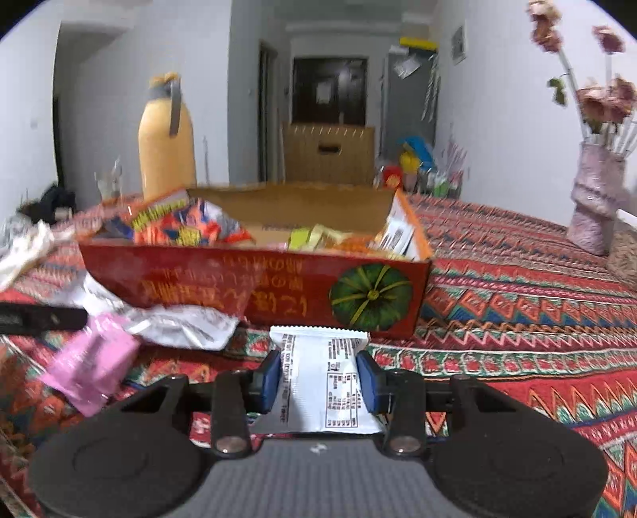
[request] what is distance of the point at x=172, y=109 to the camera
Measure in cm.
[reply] 48.6 centimetres
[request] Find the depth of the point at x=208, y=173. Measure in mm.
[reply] 2710 millimetres
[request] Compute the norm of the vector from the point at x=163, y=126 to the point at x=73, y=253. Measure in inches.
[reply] 13.2 inches
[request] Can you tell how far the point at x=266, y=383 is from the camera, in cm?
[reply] 9.7 centimetres
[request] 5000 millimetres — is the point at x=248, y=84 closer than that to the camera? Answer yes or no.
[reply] yes
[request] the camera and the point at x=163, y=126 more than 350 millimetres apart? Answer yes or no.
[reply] yes
